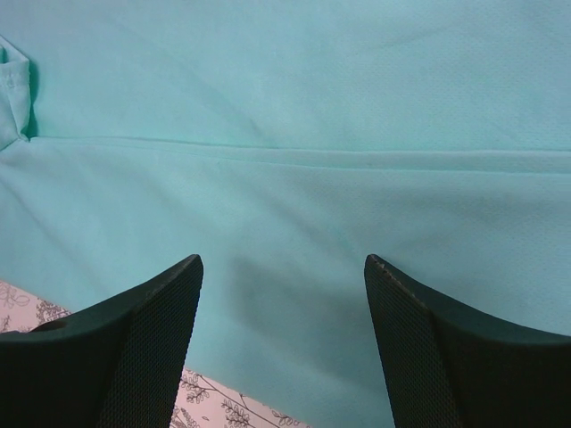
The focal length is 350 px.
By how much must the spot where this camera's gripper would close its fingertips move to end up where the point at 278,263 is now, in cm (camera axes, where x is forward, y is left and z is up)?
(2.0, 0.2, -0.3)

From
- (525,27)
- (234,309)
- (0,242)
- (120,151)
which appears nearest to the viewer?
(525,27)

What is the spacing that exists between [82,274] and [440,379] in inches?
9.37

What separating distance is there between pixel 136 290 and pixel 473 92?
138 millimetres

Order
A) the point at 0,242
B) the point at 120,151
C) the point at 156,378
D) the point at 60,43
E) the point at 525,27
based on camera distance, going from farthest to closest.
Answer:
1. the point at 0,242
2. the point at 60,43
3. the point at 120,151
4. the point at 525,27
5. the point at 156,378

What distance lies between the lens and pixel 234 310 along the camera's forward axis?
18.4 cm

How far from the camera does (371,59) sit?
0.147 metres

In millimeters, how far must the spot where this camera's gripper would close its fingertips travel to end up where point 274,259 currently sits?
22

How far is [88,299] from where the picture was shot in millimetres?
238

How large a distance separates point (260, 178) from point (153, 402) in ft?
0.346

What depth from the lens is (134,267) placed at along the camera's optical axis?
0.217 meters

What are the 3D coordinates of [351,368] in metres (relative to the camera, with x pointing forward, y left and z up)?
(0.157, -0.029, -0.068)

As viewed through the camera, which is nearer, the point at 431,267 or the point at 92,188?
the point at 431,267

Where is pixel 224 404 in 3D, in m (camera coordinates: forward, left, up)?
(0.194, 0.034, -0.104)

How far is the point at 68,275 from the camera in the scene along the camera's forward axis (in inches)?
9.75

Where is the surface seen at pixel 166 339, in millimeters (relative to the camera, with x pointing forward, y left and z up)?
(105, 36, -37)

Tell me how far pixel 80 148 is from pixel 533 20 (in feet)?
0.814

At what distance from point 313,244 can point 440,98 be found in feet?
0.264

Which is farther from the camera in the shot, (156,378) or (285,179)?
(285,179)

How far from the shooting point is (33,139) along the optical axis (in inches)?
9.99

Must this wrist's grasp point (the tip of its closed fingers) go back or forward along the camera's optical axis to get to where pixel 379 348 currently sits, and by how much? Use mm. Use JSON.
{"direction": "back", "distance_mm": 22}

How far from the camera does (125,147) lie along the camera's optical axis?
212mm

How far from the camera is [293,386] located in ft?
0.558

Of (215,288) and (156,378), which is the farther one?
(215,288)

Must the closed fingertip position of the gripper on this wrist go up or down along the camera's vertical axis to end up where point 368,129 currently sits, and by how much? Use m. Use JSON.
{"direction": "up", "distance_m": 0.057}

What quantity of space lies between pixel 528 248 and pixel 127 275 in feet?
0.694

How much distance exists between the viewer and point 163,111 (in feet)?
0.662
